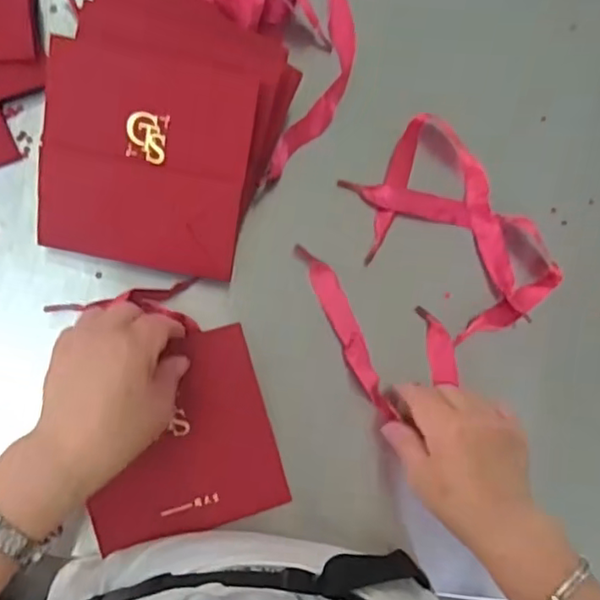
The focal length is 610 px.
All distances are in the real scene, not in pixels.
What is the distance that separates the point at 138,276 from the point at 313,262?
13.4 centimetres

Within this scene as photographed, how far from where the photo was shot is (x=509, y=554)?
360 millimetres

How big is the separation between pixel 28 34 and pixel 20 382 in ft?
0.85

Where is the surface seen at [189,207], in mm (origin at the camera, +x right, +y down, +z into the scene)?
(-79, -62, 450)

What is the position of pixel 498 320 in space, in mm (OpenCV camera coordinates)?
(163, 20, 501)

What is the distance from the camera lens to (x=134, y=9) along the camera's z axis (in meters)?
0.48

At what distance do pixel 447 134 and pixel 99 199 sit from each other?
28.6 cm

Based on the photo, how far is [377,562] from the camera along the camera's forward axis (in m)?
0.39

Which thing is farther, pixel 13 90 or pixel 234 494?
pixel 13 90

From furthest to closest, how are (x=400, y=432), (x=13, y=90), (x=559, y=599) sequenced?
(x=13, y=90)
(x=400, y=432)
(x=559, y=599)

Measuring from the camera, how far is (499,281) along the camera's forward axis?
1.666ft

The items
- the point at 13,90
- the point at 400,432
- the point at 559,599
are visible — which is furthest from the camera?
the point at 13,90

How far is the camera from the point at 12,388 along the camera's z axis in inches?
17.46

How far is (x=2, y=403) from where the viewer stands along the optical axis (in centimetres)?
44.0

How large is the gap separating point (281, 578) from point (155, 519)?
11.9cm

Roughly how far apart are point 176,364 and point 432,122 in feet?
0.98

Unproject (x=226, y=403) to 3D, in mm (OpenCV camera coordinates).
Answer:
(-54, 79, 446)

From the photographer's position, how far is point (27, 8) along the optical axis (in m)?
0.49

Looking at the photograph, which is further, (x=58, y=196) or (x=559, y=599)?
(x=58, y=196)

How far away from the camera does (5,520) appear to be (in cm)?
31.0

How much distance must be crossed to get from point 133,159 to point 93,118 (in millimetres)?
37

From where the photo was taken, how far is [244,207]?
457 millimetres
